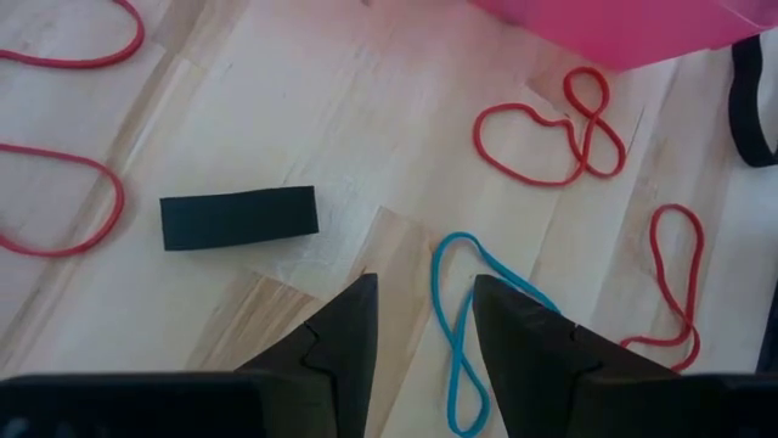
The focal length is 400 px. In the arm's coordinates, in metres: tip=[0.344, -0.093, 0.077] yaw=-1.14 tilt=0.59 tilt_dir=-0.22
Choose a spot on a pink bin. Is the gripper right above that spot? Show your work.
Pink bin: at (627, 34)
Spot straight below the gripper: (357, 283)
Offset right in the picture ≈ 0.123 m
Offset up in the picture ≈ 0.119 m
Picture right, in the arm's axes = (cos(yaw), sin(yaw)) = (cos(-1.14), sin(-1.14)) = (0.418, -0.909)
Picture up, in the arm's axes = (-sin(yaw), cos(yaw)) = (0.909, 0.418)
Move = offset right × picture right + offset up × picture up = 0.123 × (0.418, -0.909) + 0.119 × (0.909, 0.418) = (0.160, -0.062) m
New position = tip + move = (0.344, -0.093) + (0.160, -0.062) = (0.504, -0.155) m
Length of the move = √(0.160² + (-0.062)²) = 0.172 m
Lined up (within 0.02 m)? 0.172 ≥ 0.02, so no
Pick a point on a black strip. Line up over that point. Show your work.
Black strip: at (214, 220)
Spot straight below the gripper: (357, 283)
Offset right in the picture ≈ -0.058 m
Offset up in the picture ≈ 0.022 m
Picture right, in the arm's axes = (cos(yaw), sin(yaw)) = (cos(-1.14), sin(-1.14)) = (0.418, -0.909)
Picture up, in the arm's axes = (-sin(yaw), cos(yaw)) = (0.909, 0.418)
Move = offset right × picture right + offset up × picture up = -0.058 × (0.418, -0.909) + 0.022 × (0.909, 0.418) = (-0.004, 0.062) m
New position = tip + move = (0.344, -0.093) + (-0.004, 0.062) = (0.340, -0.031) m
Length of the move = √((-0.004)² + 0.062²) = 0.062 m
Already lined up (within 0.02 m)? 0.062 ≥ 0.02, so no
